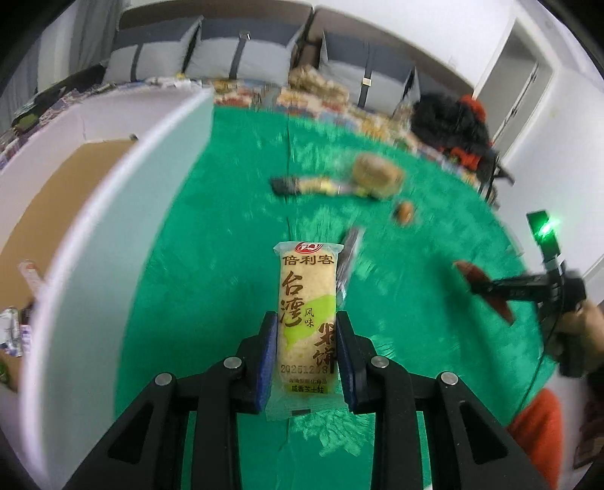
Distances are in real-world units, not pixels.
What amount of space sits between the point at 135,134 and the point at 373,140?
581 mm

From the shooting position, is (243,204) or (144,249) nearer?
(144,249)

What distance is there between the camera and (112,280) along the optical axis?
135mm

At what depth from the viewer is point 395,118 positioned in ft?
3.671

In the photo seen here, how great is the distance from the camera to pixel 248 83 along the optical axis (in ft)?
2.910

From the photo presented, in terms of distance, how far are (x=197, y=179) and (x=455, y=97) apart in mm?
1703

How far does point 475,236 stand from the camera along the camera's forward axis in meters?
0.436

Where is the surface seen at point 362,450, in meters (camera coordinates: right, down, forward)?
(0.052, 0.171, 0.151)

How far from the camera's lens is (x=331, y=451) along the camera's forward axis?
147mm

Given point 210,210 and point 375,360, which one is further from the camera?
point 210,210

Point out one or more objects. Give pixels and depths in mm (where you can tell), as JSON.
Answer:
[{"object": "white box", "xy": [113, 211], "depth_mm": 125}, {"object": "yellow rice-cracker packet", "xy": [308, 300], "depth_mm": 120}, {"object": "brown cardboard floor", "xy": [72, 196]}, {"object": "red packet", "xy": [473, 274], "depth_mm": 280}, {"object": "green cloth", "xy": [233, 211], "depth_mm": 272}]

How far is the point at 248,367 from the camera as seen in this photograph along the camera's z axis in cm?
7.6

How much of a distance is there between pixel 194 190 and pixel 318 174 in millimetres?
201

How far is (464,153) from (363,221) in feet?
3.821

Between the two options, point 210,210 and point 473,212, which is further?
point 473,212

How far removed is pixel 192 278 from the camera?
20.9cm

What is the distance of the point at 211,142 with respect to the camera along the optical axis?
356 mm

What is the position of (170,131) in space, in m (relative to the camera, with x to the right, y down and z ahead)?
(-0.140, -0.134, 0.187)
